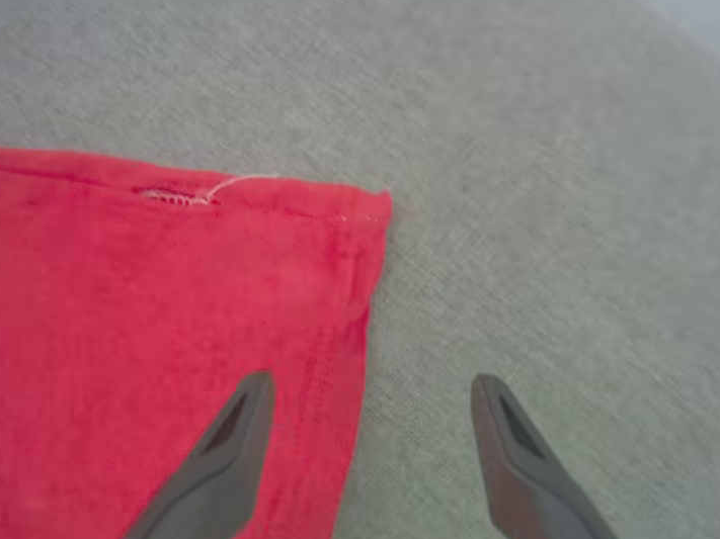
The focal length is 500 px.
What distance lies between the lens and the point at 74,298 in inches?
6.19

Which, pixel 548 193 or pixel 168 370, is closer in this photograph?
pixel 168 370

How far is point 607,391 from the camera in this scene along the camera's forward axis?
0.565 ft

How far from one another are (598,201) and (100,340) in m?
0.185

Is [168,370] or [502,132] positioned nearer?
[168,370]

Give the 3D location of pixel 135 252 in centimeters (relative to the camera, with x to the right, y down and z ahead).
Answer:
(-7.3, -0.5, 16.2)

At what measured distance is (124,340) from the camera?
155mm

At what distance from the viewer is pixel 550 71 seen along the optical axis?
21.1cm

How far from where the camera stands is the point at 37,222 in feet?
0.532

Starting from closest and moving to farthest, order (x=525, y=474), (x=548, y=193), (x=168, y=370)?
(x=525, y=474) < (x=168, y=370) < (x=548, y=193)

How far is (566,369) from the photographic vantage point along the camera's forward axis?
0.173 m

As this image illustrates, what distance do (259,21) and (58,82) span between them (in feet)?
0.256

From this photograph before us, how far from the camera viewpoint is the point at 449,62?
20.5 cm

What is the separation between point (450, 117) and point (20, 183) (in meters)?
0.153

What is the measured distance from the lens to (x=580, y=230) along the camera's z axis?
189mm

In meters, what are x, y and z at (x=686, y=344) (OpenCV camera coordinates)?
(0.121, 0.028, 0.181)

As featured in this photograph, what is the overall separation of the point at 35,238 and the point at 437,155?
14.1 cm

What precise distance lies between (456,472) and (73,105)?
0.186 metres

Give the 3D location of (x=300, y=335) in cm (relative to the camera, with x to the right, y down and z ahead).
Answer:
(-1.9, 2.1, 15.9)

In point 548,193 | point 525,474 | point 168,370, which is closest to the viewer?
point 525,474

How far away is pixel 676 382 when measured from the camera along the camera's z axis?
17.7 cm

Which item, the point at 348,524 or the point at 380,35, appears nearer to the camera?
the point at 348,524

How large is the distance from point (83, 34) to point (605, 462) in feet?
0.802
